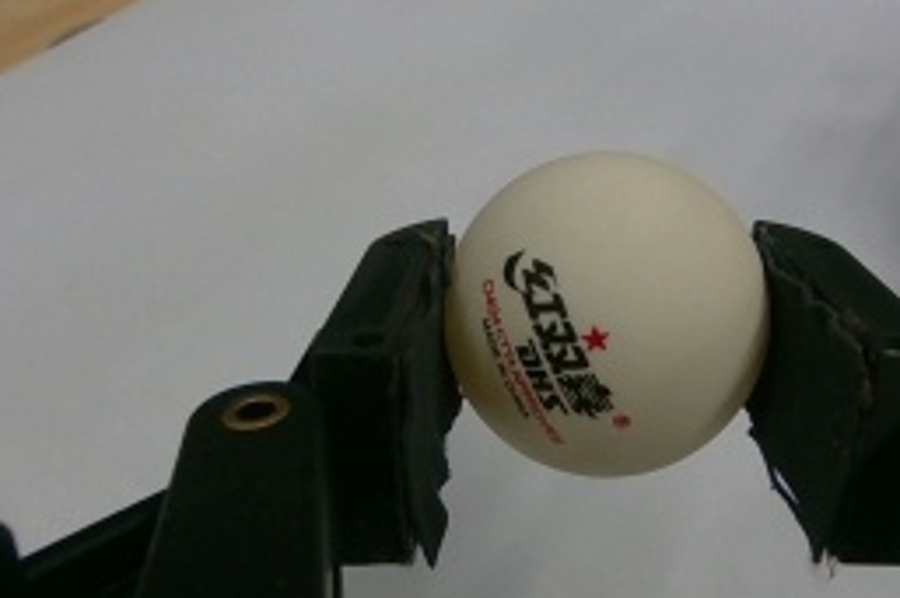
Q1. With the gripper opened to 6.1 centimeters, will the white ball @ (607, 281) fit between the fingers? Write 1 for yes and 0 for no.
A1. 1

